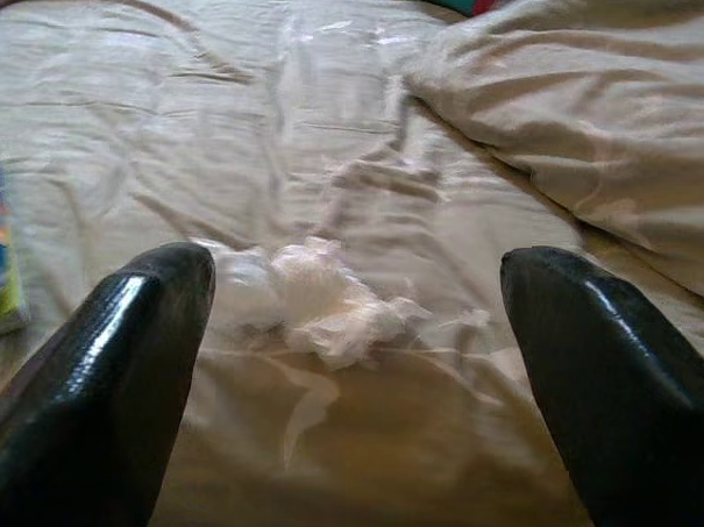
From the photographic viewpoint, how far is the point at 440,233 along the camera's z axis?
384 mm

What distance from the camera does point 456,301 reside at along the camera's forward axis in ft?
1.063

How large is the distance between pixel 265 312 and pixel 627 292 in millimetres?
248

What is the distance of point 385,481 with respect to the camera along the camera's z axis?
267 mm

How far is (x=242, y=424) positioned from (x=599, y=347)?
23.1 centimetres

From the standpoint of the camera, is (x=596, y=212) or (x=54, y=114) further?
(x=54, y=114)

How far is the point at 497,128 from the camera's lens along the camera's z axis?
0.450 meters

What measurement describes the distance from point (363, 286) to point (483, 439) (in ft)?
0.378

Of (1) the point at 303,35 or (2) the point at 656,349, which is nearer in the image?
(2) the point at 656,349

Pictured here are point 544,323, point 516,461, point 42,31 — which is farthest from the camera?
point 42,31

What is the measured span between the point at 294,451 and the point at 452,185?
28.4cm

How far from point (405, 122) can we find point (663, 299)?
31.3 cm

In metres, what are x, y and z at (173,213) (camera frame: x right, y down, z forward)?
(-0.143, -0.040, 0.372)

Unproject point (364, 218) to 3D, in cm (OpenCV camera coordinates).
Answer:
(1.0, -3.8, 38.8)

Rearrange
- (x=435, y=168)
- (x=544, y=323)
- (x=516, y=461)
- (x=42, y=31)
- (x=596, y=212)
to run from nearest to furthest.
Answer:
(x=544, y=323)
(x=516, y=461)
(x=596, y=212)
(x=435, y=168)
(x=42, y=31)

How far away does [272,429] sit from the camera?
0.866ft

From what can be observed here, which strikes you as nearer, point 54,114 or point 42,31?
point 54,114

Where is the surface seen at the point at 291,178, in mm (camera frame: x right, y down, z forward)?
(-56, -78, 425)

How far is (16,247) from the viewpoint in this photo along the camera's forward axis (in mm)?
323

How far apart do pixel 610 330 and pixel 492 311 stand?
0.261 m

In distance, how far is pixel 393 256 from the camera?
35.5 cm

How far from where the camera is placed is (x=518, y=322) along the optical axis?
0.099m

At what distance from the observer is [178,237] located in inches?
13.78
